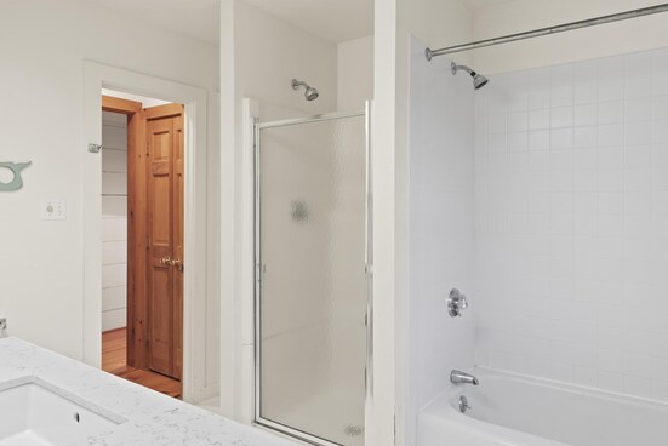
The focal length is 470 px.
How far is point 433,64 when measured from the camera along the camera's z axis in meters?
2.18

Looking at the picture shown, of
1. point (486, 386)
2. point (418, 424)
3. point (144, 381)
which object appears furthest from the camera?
point (144, 381)

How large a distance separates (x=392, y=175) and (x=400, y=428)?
3.46 feet

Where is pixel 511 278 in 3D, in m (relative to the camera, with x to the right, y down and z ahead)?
(0.96, 0.30, 2.54)

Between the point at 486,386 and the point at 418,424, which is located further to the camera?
the point at 486,386

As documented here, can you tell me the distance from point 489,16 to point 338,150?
3.83 ft

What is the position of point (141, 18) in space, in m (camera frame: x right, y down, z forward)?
(-1.15, -1.21, 2.79)

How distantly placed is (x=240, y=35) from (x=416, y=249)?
1493mm

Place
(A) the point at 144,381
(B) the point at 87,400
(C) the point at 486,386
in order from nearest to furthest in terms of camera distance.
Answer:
1. (B) the point at 87,400
2. (C) the point at 486,386
3. (A) the point at 144,381

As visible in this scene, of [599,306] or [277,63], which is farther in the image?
[277,63]

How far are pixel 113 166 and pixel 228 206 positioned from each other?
3.19 m

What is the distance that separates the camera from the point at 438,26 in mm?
2235

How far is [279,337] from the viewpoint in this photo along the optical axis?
2.59 meters

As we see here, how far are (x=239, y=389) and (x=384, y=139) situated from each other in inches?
61.8

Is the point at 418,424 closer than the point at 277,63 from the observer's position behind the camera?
Yes

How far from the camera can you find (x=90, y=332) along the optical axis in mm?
2557

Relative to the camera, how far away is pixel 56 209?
7.85 feet

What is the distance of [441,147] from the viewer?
226cm

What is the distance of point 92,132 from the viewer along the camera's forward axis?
2.55 metres

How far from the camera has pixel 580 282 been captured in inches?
92.3

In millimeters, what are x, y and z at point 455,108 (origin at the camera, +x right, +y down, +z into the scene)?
(620, -586, 2388)

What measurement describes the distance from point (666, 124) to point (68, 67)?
2.92 metres

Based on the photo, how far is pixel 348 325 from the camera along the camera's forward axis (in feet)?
7.67
